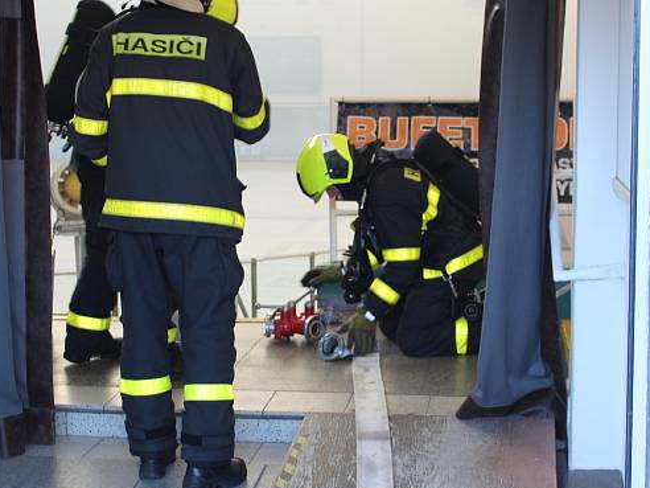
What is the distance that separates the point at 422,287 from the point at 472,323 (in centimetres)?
32

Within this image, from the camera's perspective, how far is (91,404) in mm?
4974

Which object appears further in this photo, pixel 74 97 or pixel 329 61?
pixel 329 61

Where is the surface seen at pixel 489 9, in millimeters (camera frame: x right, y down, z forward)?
(679, -965, 4530)

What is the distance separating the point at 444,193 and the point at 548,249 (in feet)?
4.46

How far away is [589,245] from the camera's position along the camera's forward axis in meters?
4.21

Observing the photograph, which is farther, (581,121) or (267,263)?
(267,263)

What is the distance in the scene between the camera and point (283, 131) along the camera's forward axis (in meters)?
8.37

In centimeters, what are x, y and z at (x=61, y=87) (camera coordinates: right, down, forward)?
(-125, -74, 522)

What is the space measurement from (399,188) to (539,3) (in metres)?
1.64

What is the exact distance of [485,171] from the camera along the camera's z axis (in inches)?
178

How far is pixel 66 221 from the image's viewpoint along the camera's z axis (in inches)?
259

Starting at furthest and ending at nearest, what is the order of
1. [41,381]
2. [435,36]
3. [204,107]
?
[435,36] > [41,381] > [204,107]

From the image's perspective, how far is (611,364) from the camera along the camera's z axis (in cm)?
419

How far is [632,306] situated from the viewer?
204 cm

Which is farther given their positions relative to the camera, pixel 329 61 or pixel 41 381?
pixel 329 61

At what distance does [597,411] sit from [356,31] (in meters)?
4.63

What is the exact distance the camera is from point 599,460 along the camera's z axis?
428cm

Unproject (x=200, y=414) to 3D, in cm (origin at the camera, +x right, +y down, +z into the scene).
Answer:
(-47, 64, 415)

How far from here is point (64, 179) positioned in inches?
263

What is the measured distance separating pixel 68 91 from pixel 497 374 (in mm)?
2451

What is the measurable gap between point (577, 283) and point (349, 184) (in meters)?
1.61

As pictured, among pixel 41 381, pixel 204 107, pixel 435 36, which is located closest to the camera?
pixel 204 107
